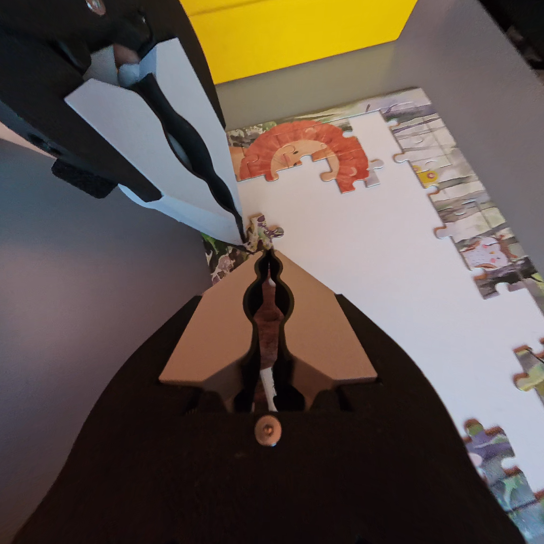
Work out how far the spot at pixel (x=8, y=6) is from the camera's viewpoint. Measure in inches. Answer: Relative to the camera, the spot at pixel (x=8, y=6) sits at a depth of 2.4 inches.
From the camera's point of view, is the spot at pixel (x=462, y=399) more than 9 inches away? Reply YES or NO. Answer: NO
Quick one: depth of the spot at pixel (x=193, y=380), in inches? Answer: From where the picture was taken, the spot at pixel (x=193, y=380) is about 2.5 inches away.
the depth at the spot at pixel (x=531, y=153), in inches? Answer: The depth of the spot at pixel (x=531, y=153) is 7.2 inches.
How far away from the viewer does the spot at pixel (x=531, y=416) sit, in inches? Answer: The spot at pixel (x=531, y=416) lies at roughly 5.3 inches from the camera.
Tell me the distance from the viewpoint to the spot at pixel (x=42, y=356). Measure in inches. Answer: The depth of the spot at pixel (x=42, y=356) is 5.7 inches.
